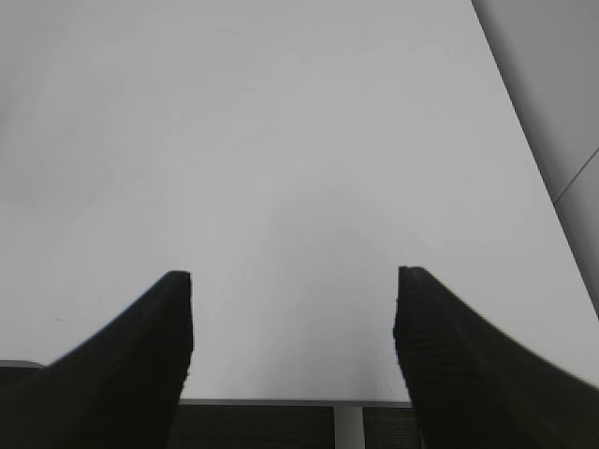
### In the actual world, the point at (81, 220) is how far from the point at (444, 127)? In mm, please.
361

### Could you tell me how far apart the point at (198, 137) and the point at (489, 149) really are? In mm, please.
293

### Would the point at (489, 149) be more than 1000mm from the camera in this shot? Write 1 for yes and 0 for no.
0

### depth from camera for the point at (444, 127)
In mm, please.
480

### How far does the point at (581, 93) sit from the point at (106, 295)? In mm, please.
449

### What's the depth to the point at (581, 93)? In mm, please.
423

